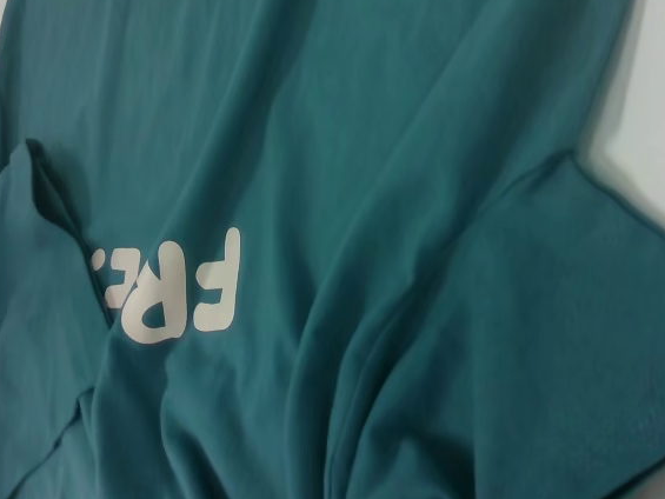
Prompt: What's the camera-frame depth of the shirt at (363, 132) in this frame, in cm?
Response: about 28.0 cm

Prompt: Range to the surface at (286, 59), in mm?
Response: about 313 mm

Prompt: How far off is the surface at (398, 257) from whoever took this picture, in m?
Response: about 0.250 m

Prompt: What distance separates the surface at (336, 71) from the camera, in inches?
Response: about 11.6 in

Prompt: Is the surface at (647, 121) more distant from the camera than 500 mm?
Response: no

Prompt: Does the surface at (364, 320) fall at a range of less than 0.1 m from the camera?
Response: no

